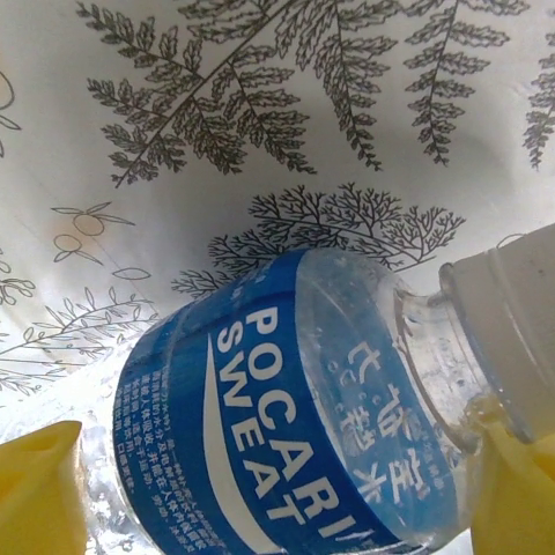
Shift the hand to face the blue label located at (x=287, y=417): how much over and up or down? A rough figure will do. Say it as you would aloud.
One millimetre right / twenty-two millimetres up.
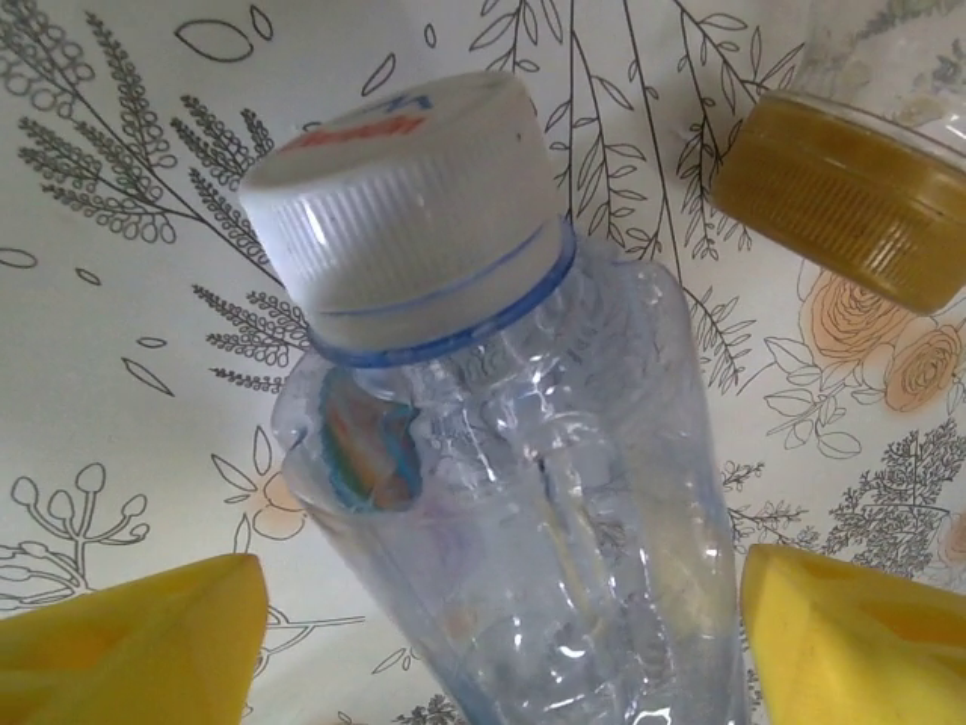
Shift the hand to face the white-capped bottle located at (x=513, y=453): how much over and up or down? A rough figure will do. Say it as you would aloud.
Two millimetres right / seventeen millimetres up.
